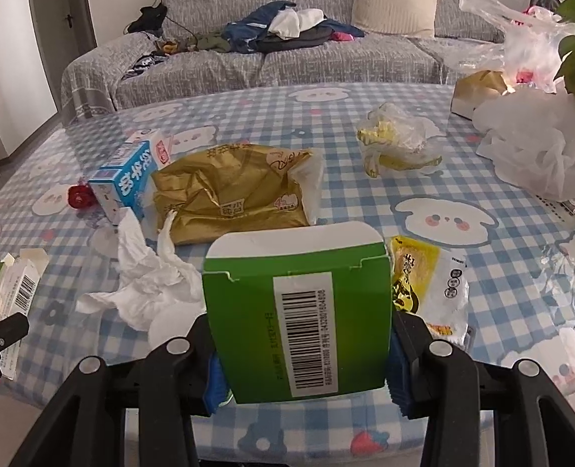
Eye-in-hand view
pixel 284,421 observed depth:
6.7 inches
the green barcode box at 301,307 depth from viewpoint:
3.1 inches
